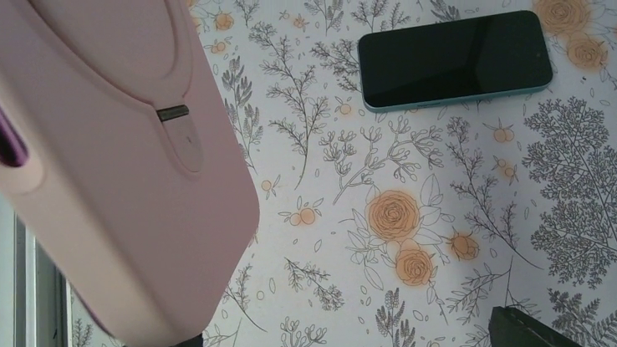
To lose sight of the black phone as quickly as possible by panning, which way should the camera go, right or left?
Left.
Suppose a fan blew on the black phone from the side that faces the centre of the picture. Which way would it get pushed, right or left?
Right.
